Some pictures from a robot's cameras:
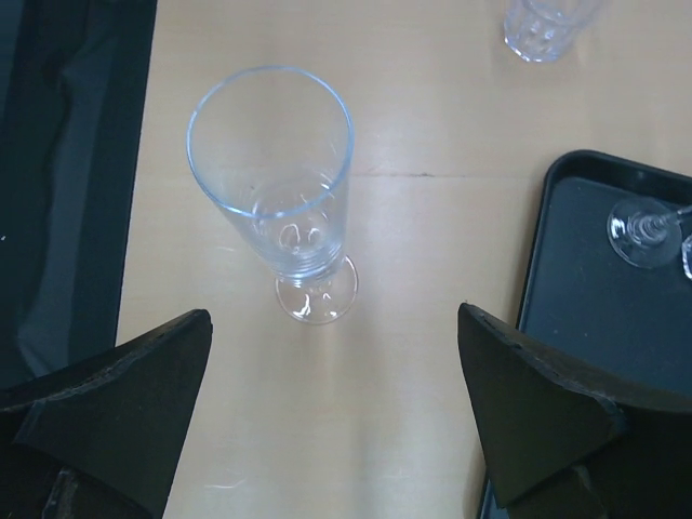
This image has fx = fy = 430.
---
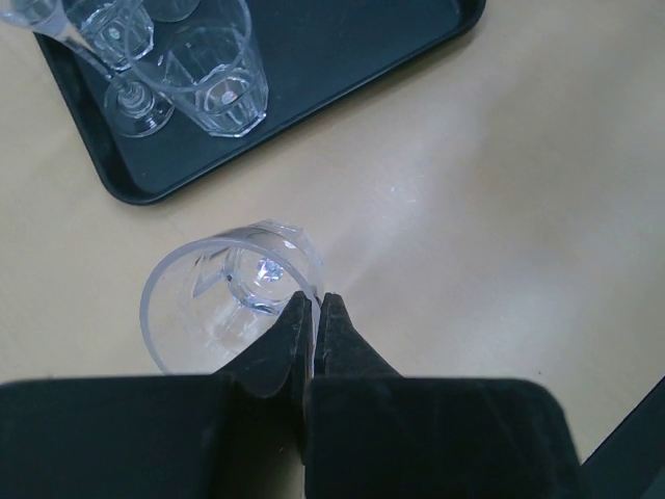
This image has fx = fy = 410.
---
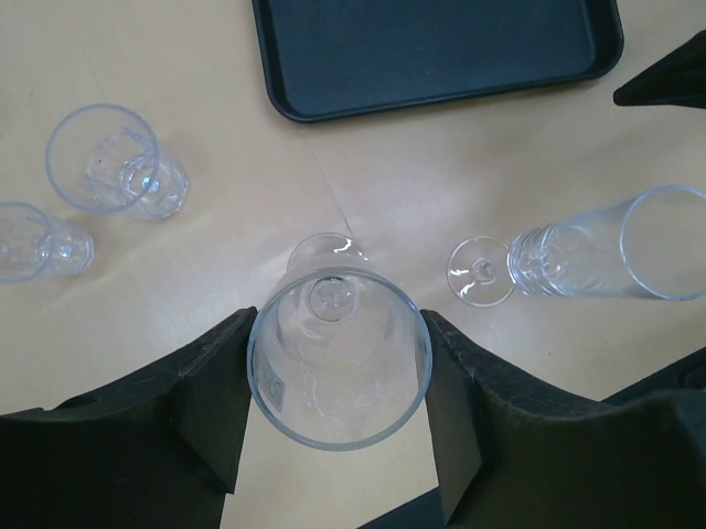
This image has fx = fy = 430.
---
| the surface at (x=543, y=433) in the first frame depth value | 8.4 centimeters |
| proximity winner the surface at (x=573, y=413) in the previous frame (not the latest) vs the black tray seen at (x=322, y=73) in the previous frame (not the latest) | the surface at (x=573, y=413) in the previous frame (not the latest) |
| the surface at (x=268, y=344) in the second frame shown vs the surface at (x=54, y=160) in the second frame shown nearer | the surface at (x=268, y=344) in the second frame shown |
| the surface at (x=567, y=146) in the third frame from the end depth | 38.8 centimeters |
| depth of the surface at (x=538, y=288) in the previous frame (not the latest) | 30.4 centimeters |
